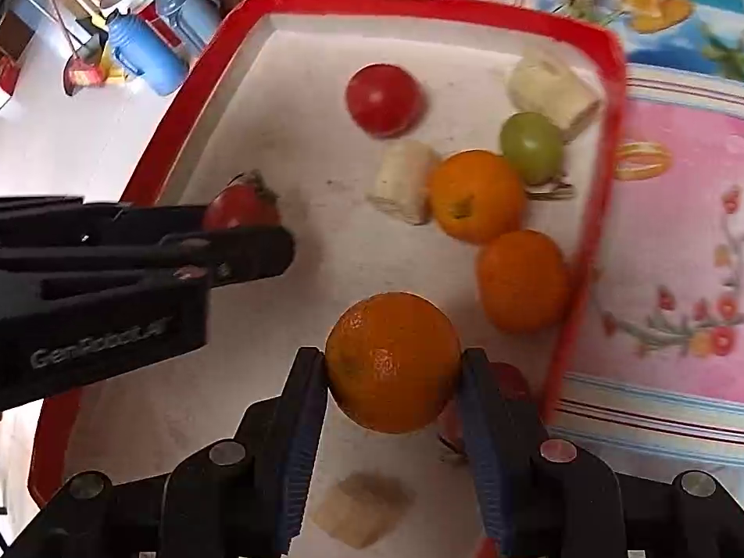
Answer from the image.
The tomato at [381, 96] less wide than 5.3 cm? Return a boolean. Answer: true
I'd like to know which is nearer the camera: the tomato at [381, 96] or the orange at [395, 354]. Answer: the orange
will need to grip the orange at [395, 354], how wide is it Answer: approx. 3.2 cm
